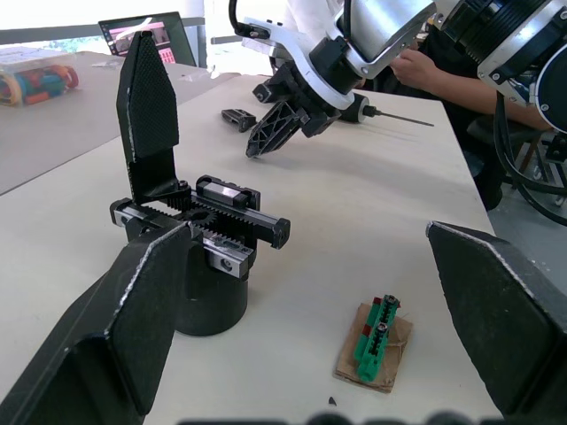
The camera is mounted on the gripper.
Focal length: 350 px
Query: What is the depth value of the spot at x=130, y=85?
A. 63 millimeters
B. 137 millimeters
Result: B
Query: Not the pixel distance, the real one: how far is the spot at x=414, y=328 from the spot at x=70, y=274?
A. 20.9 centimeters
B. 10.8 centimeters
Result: A
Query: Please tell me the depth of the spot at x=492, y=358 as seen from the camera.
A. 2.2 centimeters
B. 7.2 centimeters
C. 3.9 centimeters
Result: B
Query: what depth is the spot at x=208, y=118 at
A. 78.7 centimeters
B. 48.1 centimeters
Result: B
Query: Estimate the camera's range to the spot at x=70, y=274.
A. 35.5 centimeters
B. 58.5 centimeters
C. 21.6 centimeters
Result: C
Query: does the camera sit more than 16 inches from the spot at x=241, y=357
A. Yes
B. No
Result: B
